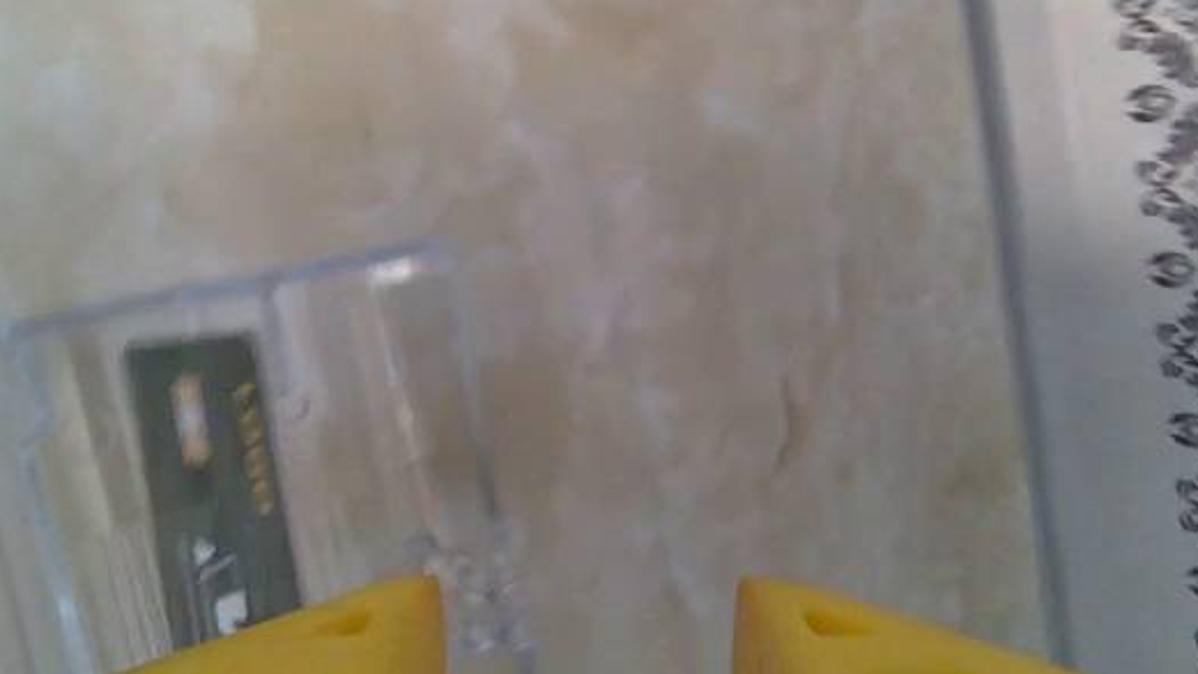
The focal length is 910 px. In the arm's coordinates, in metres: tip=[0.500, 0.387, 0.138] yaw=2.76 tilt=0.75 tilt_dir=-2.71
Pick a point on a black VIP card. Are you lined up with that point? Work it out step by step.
Black VIP card: pixel (226, 560)
Spot straight below the gripper: (283, 478)
Error right in the image ≈ -0.026 m
Error up in the image ≈ 0.000 m
Image right, in the arm's axes = (cos(yaw), sin(yaw)) = (cos(2.76), sin(2.76)) = (-0.928, 0.372)
Image up, in the arm's axes = (-sin(yaw), cos(yaw)) = (-0.372, -0.928)
Move = error right * image right + error up * image up = -0.026 * (-0.928, 0.372) + 0.000 * (-0.372, -0.928) = (0.024, -0.010) m
Target = tip + move = (0.500, 0.387) + (0.024, -0.010) = (0.524, 0.377) m
Distance to move = sqrt(0.024^2 + (-0.010)^2) = 0.026 m
Lined up (within 0.02 m)? 0.026 >= 0.02, so no
